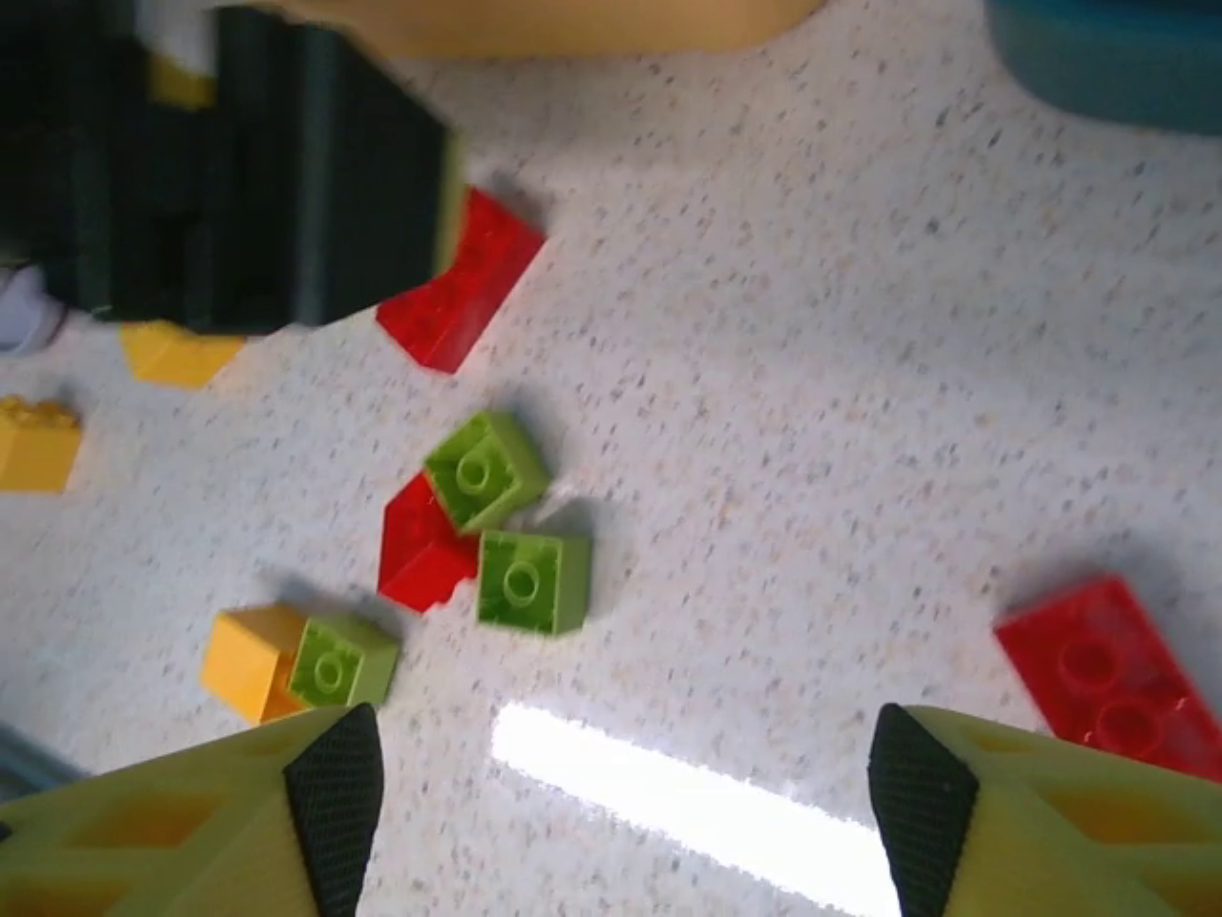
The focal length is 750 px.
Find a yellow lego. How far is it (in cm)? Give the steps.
Position in the image: (41, 434)
Endpoints: (41, 402), (41, 490)
Span in the image = 490 - 402 = 88 px
Physical span: about 4.6 cm
Depth = focal length * physical span / span in the image = 750 * 4.6 / 88 = 39.2 cm
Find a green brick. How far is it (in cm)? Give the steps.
Position in the image: (485, 472)
Endpoints: (439, 502), (529, 441)
Span in the image = sqrt((529 - 439)^2 + (502 - 441)^2) = 109 px
Physical span: about 3.8 cm
Depth = focal length * physical span / span in the image = 750 * 3.8 / 109 = 26.1 cm
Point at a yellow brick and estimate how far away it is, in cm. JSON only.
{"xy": [163, 352], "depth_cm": 32.2}
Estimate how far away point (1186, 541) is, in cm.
18.6
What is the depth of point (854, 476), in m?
0.222
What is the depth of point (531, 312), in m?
0.275
